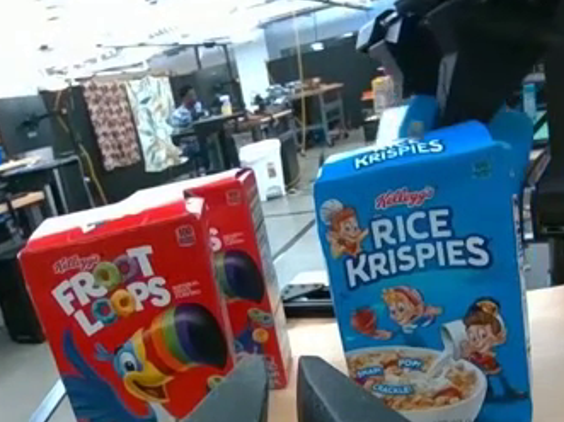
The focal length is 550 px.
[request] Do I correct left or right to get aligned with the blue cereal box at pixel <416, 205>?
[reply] right
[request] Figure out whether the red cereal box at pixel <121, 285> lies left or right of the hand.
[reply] left
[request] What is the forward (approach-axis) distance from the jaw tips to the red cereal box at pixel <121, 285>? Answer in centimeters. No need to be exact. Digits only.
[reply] 11
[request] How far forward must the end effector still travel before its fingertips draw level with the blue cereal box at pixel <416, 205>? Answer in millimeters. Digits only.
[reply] 114
